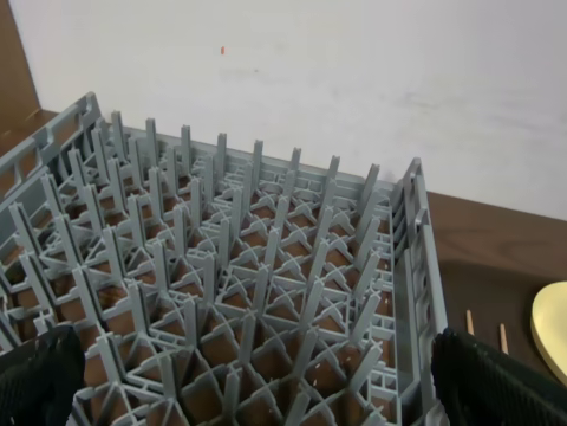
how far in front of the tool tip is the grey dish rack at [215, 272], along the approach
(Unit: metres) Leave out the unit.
0.279
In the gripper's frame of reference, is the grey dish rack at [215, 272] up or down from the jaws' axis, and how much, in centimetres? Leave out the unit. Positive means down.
+17.1
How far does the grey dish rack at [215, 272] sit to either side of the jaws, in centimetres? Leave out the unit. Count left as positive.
+4.1
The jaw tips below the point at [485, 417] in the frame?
no
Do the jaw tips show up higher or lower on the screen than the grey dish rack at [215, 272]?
lower
